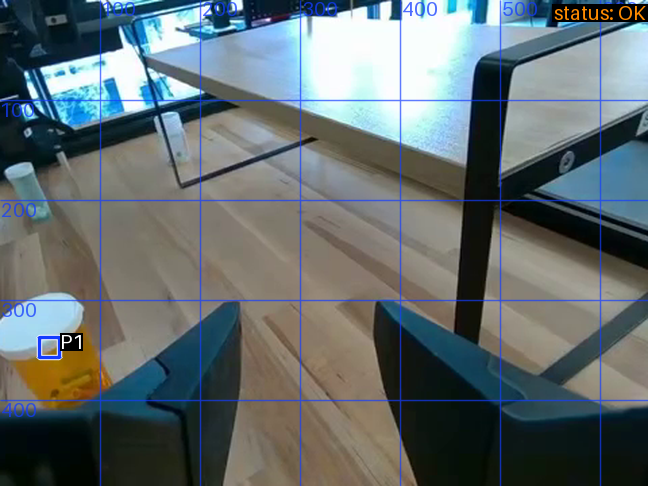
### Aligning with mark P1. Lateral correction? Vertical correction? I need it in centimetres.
12.5 cm to the left and 7.2 cm down

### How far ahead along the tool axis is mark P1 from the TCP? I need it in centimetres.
9.3 cm

